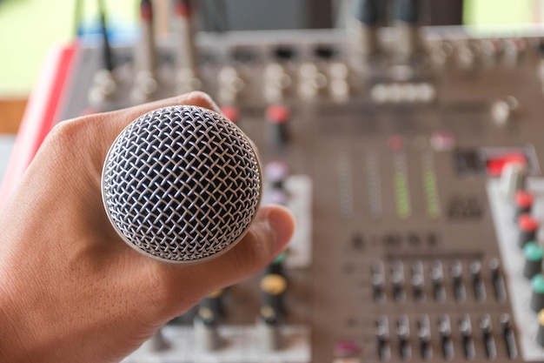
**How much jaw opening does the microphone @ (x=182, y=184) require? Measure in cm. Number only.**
5.1

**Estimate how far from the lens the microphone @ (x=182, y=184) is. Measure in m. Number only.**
0.418

